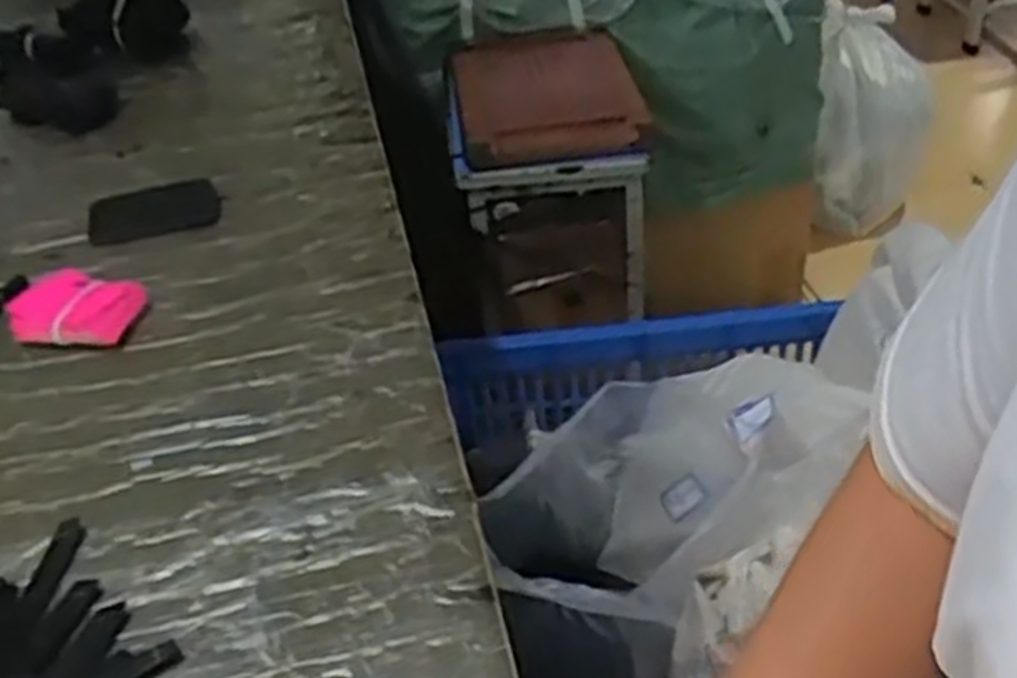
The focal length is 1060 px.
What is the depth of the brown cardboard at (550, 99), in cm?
137.9
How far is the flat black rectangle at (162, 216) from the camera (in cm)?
76.7
